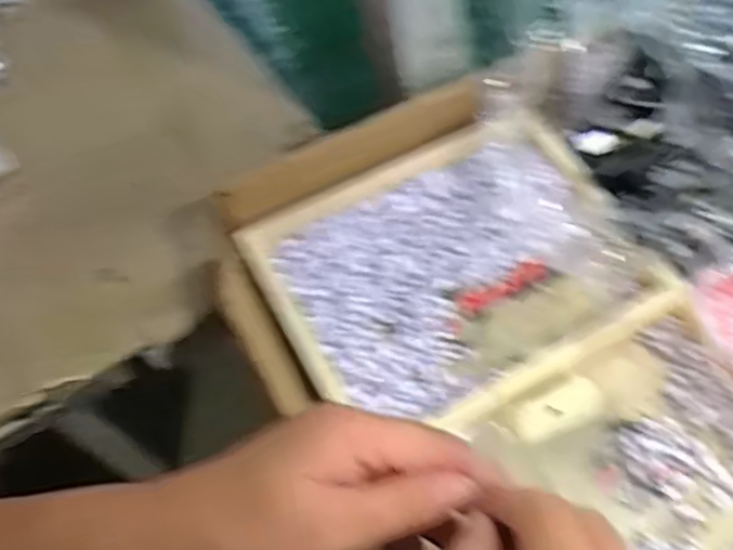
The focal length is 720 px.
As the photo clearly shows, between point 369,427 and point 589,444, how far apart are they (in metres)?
0.14

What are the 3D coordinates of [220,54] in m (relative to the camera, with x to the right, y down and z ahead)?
(-0.103, -0.163, 0.580)

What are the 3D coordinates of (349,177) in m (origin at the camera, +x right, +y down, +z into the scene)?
(-0.007, -0.058, 0.450)

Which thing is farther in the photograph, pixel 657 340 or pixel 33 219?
pixel 33 219

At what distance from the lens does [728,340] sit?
34.5 centimetres

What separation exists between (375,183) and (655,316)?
0.19 m

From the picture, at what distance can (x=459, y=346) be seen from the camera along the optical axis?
0.39m

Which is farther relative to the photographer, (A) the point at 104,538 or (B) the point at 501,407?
(B) the point at 501,407

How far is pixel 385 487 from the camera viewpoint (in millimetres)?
261

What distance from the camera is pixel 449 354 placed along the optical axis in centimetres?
38.9

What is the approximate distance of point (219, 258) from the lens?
46.9 cm

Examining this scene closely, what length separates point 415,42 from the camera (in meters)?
0.43

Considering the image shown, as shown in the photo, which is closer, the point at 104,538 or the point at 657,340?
the point at 104,538

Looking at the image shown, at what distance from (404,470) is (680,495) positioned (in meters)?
0.15

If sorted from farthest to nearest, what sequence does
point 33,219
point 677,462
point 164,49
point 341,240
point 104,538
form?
point 164,49
point 33,219
point 341,240
point 677,462
point 104,538

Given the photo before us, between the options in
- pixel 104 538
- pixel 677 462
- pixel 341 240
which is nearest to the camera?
pixel 104 538

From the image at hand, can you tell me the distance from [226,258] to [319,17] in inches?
9.81

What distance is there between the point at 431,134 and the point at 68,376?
0.25 m

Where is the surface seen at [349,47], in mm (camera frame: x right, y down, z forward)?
(-9, -173, 574)

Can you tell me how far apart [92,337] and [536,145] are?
0.920ft

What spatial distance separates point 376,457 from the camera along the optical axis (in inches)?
10.54

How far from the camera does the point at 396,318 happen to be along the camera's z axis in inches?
15.91

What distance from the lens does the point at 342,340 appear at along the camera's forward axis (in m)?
0.40
